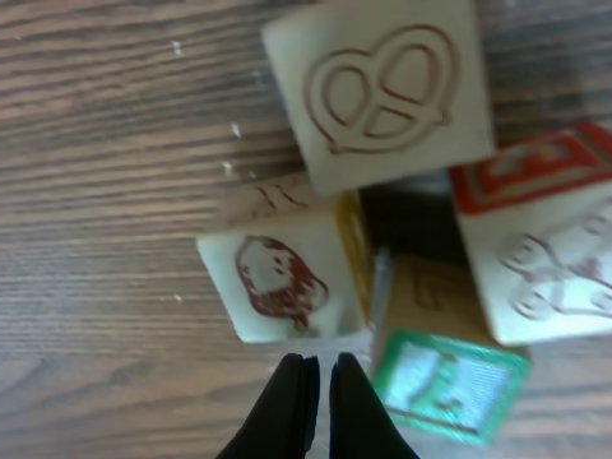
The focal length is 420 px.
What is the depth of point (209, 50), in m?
0.095
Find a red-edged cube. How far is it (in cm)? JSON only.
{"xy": [564, 242], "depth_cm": 6.9}
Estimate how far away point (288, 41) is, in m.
0.062
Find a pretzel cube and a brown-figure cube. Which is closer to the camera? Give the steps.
Pretzel cube: at (379, 89), depth ≈ 6.3 cm
Brown-figure cube: at (277, 279), depth ≈ 8.5 cm
Depths: 6.3 < 8.5
Closer: pretzel cube
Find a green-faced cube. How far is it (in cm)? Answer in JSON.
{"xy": [449, 381], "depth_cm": 8.8}
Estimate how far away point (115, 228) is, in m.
0.126
